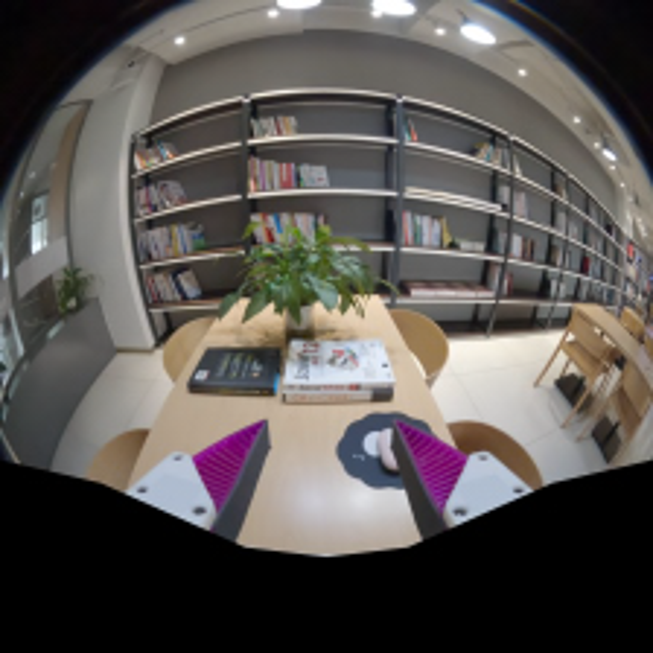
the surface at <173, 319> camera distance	2.41 m
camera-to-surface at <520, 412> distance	1.38 m
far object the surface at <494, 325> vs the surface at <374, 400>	the surface at <494, 325>
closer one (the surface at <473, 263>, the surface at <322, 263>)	the surface at <322, 263>
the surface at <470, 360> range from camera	1.98 m
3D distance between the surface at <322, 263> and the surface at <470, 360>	1.86 m
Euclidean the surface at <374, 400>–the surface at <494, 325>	2.60 m
